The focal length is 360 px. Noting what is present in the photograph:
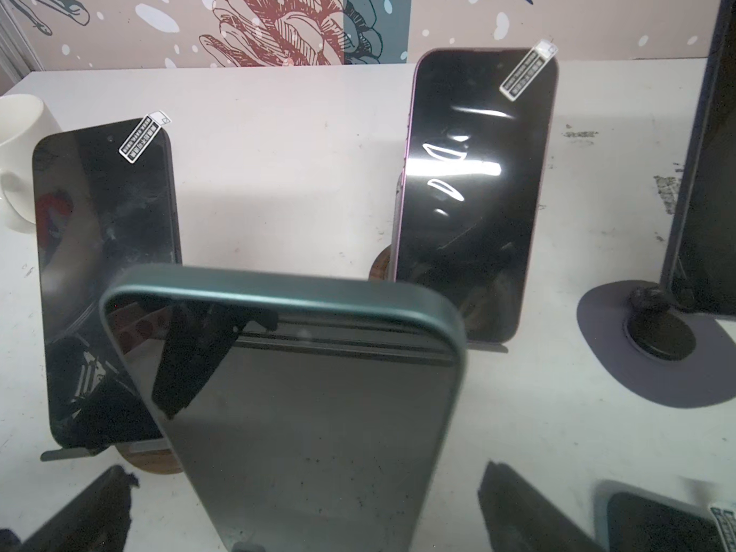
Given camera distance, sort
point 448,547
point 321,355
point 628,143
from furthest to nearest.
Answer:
point 628,143 > point 448,547 > point 321,355

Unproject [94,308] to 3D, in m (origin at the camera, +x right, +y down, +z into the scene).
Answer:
(-0.133, 0.015, 0.155)

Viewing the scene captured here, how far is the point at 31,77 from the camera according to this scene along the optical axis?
49.6 centimetres

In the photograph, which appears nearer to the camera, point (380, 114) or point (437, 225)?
point (437, 225)

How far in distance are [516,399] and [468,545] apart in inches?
3.18

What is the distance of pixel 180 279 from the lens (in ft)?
0.199

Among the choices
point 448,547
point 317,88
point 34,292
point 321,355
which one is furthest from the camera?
point 317,88

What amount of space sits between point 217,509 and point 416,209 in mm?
164

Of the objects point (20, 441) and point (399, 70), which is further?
point (399, 70)

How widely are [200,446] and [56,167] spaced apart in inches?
6.31

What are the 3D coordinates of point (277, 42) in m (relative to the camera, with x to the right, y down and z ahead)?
(-0.134, -0.318, 0.507)

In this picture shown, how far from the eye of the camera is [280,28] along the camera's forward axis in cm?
49.4

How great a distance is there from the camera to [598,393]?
0.238 meters

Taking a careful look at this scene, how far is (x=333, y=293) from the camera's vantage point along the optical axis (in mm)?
60

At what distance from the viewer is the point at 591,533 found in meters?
0.196

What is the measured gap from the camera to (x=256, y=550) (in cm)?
14.3

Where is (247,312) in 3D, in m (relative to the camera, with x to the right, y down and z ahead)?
(-0.021, 0.006, 0.060)

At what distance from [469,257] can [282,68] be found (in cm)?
41.6

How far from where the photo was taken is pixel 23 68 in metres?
0.524

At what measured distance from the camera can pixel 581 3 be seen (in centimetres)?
46.9

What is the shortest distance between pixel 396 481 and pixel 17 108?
0.383m

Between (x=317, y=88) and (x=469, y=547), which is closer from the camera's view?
(x=469, y=547)

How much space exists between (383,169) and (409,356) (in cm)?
31.5
